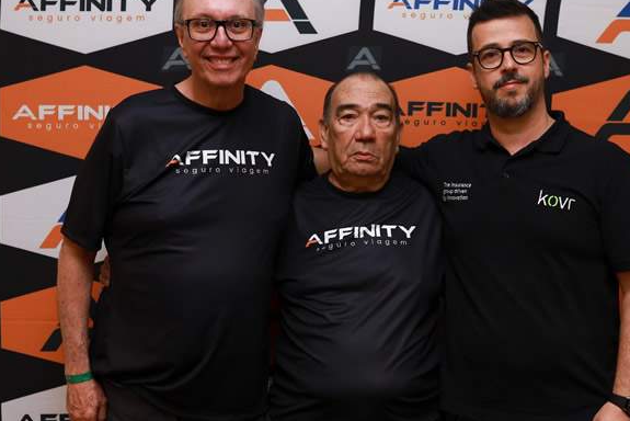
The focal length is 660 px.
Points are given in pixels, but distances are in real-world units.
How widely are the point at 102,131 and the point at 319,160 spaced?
21.1 inches

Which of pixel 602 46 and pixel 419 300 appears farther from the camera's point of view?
pixel 602 46

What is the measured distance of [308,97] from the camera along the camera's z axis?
1.86 meters

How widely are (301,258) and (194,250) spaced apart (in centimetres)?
25

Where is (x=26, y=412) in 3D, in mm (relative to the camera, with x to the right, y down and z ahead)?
(-818, 579, 1934)

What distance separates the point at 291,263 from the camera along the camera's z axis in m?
1.55

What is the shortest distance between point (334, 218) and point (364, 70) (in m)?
0.50

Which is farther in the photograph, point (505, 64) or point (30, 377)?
point (30, 377)

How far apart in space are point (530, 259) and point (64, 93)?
134 cm

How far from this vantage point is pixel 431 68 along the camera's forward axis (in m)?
1.83

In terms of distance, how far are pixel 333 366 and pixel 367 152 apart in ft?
1.60

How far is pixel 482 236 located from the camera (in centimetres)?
146

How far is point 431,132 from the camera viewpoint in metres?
1.84

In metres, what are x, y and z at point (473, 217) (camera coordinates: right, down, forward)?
(0.37, 0.02, 1.48)

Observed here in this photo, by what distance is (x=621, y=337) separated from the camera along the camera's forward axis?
4.56ft

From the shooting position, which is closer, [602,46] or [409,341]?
[409,341]

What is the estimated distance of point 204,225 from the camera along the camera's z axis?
1472 millimetres

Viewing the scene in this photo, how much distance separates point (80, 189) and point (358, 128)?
2.09ft

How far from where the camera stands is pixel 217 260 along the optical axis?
4.78ft

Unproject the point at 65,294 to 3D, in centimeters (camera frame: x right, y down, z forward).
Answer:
(-57, 19, 156)

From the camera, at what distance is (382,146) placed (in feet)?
5.00
